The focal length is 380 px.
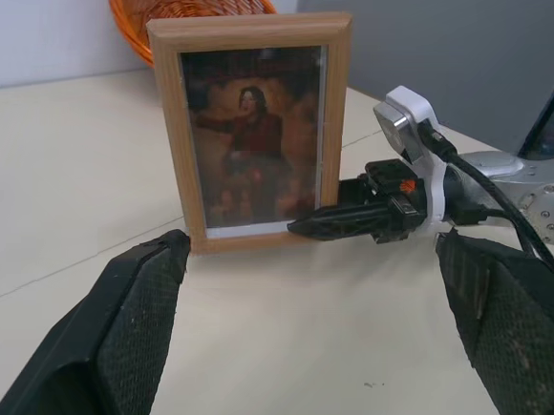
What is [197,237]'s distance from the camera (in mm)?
270

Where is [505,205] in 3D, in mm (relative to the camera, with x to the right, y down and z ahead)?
(136, -1, 222)

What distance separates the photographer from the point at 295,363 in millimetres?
241

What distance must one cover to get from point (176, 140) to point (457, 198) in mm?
195

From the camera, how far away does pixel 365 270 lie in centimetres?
31.3

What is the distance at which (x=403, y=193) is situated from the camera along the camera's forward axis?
0.264 metres

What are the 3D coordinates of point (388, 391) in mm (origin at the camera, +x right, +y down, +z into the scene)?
(70, 116, 232)

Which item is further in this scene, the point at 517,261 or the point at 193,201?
the point at 193,201

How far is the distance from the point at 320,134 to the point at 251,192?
0.061m

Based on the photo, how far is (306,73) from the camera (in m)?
0.220

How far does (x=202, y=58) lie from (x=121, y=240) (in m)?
0.172

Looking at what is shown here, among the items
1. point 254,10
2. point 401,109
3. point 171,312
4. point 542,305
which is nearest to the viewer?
point 542,305

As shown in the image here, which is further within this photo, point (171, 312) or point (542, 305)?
point (171, 312)

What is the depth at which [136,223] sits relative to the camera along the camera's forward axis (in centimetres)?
32.7

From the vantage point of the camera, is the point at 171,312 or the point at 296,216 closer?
the point at 171,312

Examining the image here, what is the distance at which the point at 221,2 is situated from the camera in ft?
1.948

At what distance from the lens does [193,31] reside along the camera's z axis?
200 mm

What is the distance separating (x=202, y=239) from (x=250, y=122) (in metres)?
0.093

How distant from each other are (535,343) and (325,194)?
0.208 metres

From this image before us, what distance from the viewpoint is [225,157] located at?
0.802ft

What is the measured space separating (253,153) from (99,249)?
0.153m

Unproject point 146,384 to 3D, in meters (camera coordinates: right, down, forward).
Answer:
(-0.026, 0.035, 0.073)

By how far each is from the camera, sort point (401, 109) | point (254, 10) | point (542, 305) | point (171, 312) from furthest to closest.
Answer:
point (254, 10)
point (401, 109)
point (171, 312)
point (542, 305)
